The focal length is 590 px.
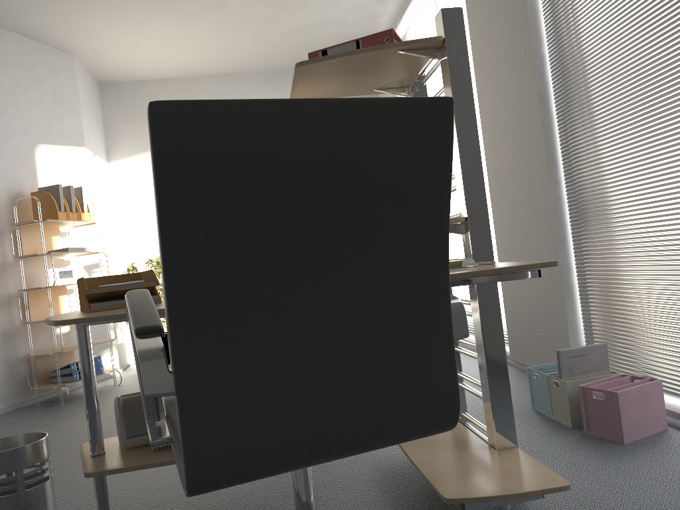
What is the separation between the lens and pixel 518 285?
141 inches

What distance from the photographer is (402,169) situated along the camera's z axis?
96 cm

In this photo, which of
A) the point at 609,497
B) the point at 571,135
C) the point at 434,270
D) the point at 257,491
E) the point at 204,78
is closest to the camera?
the point at 434,270

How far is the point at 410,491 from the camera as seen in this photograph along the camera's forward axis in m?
1.98

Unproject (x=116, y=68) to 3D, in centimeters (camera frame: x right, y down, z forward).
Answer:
(-224, -187, 590)

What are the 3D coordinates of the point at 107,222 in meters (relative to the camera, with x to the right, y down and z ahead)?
(-2.34, -0.33, 5.94)

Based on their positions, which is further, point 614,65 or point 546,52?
point 546,52

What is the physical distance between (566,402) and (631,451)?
1.21 ft

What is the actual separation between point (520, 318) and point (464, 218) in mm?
1941

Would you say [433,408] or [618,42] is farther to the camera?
[618,42]

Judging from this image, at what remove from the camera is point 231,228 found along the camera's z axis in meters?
0.88

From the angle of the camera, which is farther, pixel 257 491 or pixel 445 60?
pixel 257 491

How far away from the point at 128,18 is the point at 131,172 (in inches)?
72.8

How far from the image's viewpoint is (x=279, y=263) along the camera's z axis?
3.02 feet

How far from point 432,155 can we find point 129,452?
4.69ft

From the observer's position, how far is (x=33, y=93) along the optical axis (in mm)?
4956

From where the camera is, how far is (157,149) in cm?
81

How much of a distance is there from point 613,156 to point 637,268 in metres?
0.50

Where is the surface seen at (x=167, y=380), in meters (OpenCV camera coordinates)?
(-0.26, 0.19, 0.89)

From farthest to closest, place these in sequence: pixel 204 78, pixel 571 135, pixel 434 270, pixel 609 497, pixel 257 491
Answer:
pixel 204 78
pixel 571 135
pixel 257 491
pixel 609 497
pixel 434 270

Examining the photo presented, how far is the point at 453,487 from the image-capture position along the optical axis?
5.33 ft

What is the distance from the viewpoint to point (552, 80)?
120 inches

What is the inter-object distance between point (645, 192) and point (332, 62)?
1423mm
